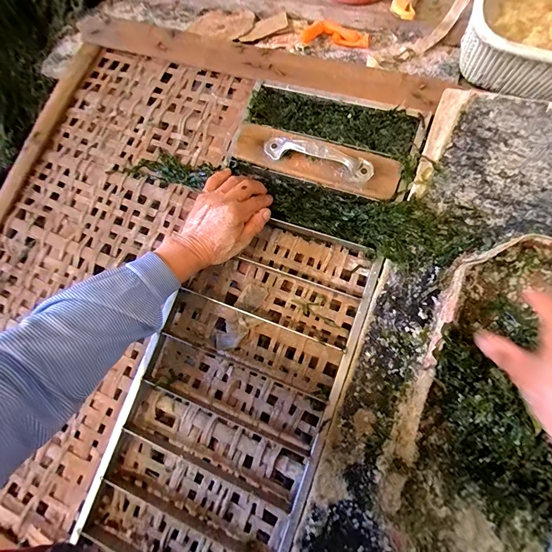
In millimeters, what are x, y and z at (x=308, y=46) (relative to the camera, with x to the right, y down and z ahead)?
(56, -390, 543)

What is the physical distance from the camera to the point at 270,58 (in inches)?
19.68

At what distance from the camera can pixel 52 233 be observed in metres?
0.49

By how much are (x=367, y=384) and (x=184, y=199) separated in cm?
35.0

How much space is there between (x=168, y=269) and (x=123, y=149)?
0.26 m

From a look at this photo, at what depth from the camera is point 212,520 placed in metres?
0.39

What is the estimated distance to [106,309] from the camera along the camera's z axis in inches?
12.34

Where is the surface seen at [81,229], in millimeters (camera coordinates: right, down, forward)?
(-294, -71, 484)

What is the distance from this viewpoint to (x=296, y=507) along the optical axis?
0.35 meters

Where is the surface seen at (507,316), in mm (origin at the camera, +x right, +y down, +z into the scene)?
(241, 42, 332)

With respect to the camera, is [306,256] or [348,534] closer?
[348,534]

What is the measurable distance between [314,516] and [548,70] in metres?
0.60

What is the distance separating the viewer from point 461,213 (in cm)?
36.7

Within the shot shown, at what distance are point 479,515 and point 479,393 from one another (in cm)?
12.0

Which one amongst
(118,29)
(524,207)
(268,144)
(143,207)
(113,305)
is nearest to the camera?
(113,305)

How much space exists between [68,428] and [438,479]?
454 millimetres

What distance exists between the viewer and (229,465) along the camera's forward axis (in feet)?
1.30

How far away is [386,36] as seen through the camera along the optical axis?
54.6 cm

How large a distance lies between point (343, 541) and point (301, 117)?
0.52 m

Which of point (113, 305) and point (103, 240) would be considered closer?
point (113, 305)

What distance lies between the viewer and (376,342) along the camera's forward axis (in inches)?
14.19

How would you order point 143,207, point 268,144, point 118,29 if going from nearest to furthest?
point 268,144
point 143,207
point 118,29

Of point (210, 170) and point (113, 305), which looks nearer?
point (113, 305)
